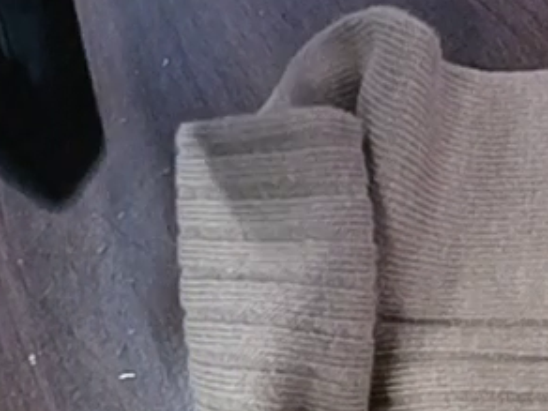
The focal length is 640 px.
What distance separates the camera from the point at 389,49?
0.10 metres

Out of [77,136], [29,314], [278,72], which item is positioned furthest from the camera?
[29,314]

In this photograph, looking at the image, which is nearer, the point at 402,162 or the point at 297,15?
the point at 402,162

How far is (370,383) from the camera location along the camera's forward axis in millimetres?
89

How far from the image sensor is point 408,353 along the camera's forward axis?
0.09 meters

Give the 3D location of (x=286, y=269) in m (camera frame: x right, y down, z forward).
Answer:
(0.002, 0.009, 0.088)

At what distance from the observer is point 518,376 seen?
0.08 m

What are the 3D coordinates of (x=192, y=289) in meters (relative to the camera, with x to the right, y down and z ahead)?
(-0.012, 0.013, 0.096)

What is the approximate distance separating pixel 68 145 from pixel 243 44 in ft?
0.21

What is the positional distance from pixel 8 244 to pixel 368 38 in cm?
11.2

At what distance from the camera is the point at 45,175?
0.245ft

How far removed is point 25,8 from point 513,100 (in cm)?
7.3

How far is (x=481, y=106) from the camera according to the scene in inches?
3.82

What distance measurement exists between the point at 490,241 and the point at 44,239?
107 mm

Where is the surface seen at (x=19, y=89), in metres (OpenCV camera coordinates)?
(-0.030, -0.013, 0.071)

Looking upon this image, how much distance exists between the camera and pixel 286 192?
0.09 meters

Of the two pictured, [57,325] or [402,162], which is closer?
[402,162]

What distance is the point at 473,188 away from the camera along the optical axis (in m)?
0.10

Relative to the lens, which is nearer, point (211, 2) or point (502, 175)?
point (502, 175)

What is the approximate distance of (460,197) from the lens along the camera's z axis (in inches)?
3.74

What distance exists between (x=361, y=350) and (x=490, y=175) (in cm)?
3.3

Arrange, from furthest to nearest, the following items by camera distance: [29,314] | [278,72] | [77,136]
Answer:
[29,314] → [278,72] → [77,136]
